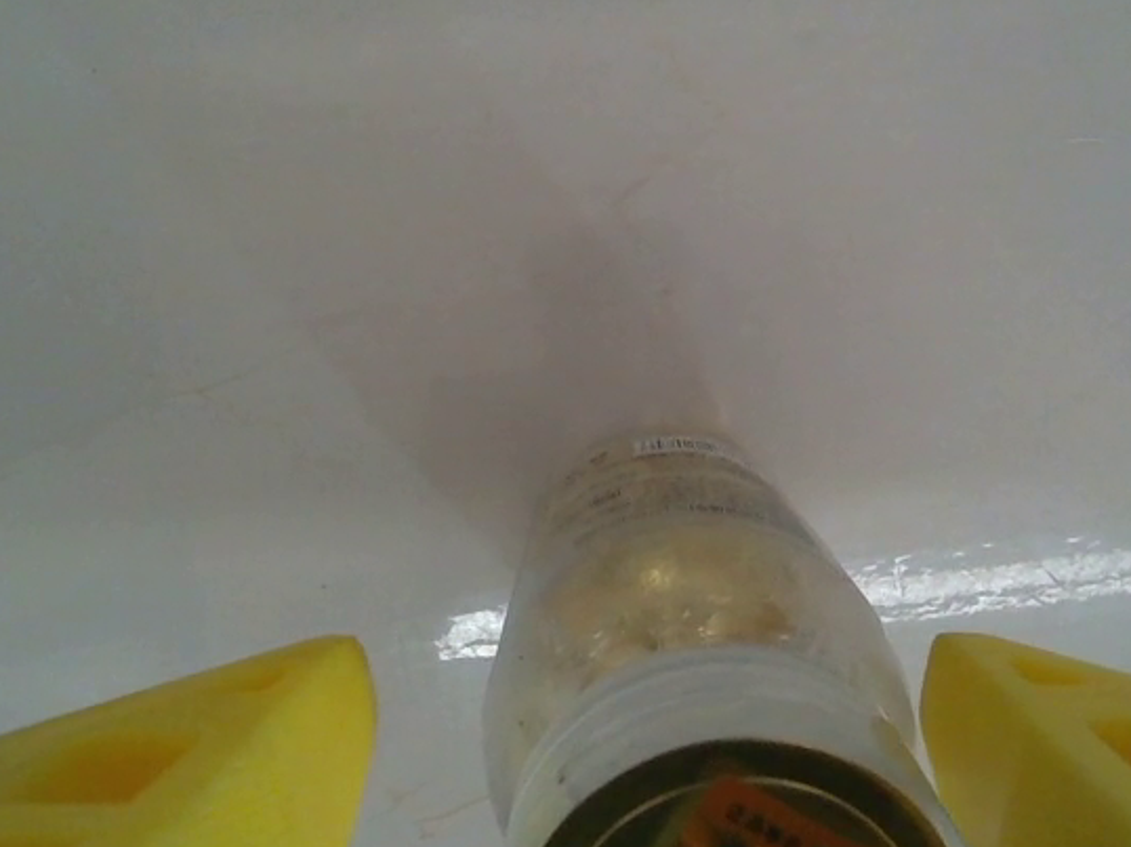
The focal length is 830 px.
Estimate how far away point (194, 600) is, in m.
0.156
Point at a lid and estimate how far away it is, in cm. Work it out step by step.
Location: (720, 806)
Edge pixels: (577, 807), (915, 807)
Span in the image = 915 - 577 = 338 px
True span ≈ 2.6 cm
Distance = focal length × true span / span in the image = 830 × 2.6 / 338 = 6.4 cm
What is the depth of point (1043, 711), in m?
0.069
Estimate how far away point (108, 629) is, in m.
0.156
